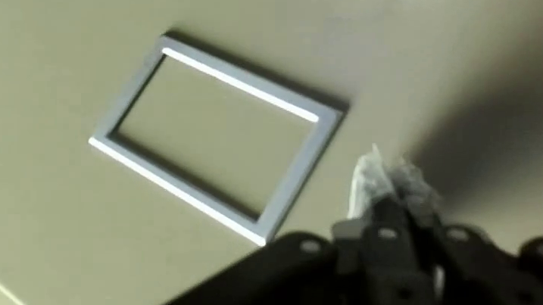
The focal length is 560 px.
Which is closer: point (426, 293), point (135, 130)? Point (426, 293)
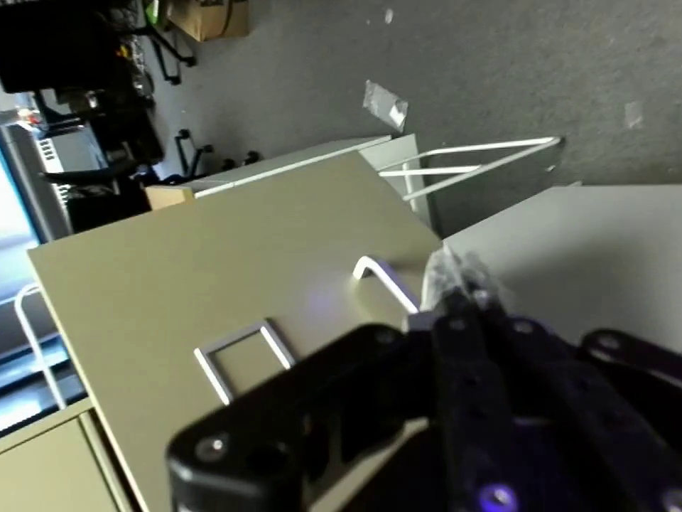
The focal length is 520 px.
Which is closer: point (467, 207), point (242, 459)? Point (242, 459)
